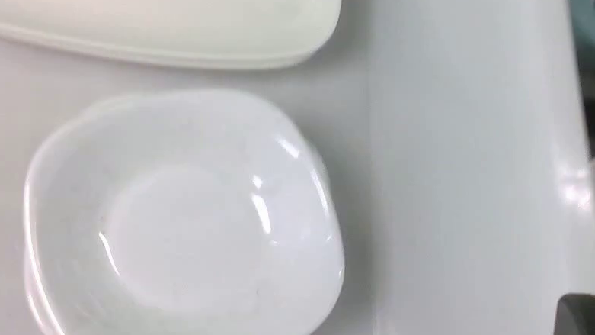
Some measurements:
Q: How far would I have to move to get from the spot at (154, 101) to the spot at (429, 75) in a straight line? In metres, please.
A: 0.134 metres
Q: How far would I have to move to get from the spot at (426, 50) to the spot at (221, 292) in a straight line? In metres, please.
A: 0.157 metres
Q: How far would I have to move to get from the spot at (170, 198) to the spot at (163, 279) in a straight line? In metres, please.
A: 0.038 metres
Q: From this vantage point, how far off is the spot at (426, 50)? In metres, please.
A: 0.347 metres
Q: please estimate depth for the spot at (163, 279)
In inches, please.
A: 12.8 inches
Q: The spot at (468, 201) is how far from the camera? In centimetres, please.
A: 29.7 centimetres
